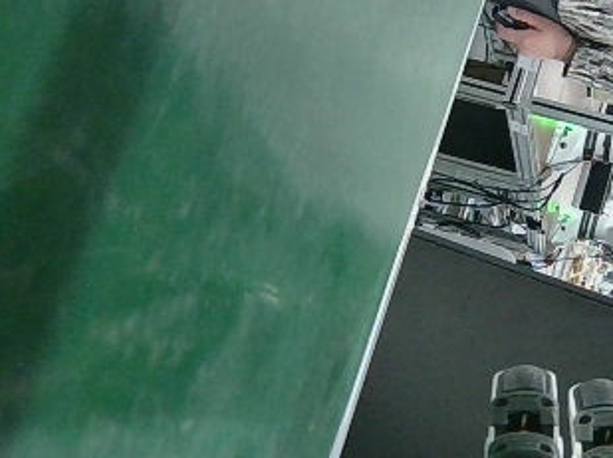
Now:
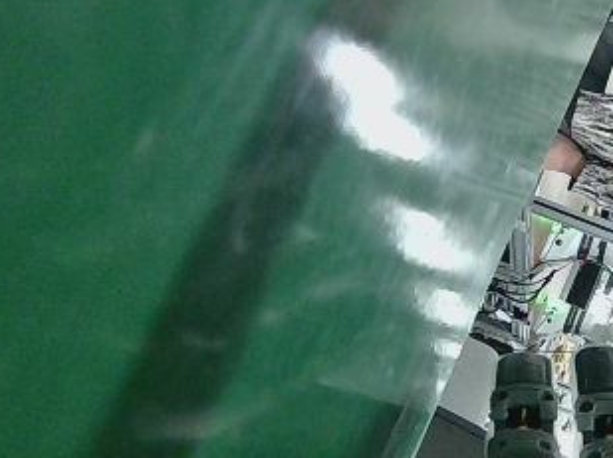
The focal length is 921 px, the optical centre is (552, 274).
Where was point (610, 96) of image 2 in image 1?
out of view
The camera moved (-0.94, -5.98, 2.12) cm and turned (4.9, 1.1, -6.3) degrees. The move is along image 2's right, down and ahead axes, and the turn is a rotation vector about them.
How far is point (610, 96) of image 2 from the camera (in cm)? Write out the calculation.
Match in image 1: out of view, so can't triangulate
Estimated depth ≈ 153.1 cm
